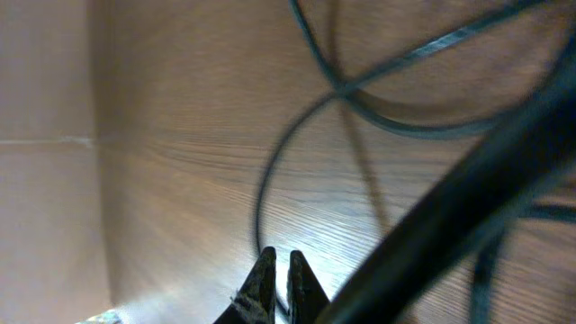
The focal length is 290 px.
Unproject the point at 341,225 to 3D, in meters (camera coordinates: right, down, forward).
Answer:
(0.033, 0.039, 0.175)

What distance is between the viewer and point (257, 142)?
22.7cm

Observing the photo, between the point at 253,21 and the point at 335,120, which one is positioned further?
the point at 253,21

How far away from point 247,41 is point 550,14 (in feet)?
0.592

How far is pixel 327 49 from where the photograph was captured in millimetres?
172

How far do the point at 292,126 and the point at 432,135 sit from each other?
0.299 ft

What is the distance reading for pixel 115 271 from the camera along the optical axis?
0.629 meters

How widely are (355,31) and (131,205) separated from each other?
1.536 ft

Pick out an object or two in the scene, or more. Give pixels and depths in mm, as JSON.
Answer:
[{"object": "pale glare", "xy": [171, 283], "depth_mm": 388}]

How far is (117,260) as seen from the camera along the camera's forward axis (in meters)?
0.606

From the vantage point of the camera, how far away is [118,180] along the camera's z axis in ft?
1.783

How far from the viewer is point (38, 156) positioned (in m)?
0.591

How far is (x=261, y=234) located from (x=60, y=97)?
61.7 cm

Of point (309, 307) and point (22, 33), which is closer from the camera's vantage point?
point (309, 307)

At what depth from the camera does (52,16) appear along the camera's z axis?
587 millimetres

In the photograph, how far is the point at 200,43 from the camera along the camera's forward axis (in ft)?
0.919

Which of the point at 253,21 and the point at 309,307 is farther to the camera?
the point at 253,21

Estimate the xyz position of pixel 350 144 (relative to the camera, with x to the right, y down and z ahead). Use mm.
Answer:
(37, -9, 166)
